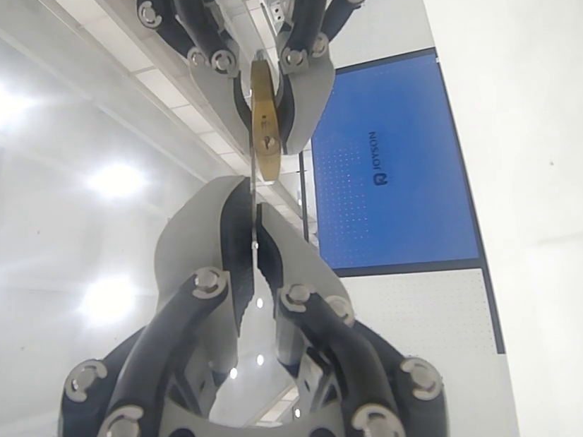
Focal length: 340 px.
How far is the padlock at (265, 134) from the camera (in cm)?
14.8
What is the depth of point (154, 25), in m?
0.131
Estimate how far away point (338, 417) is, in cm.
6.5
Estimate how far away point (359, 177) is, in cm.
223.8
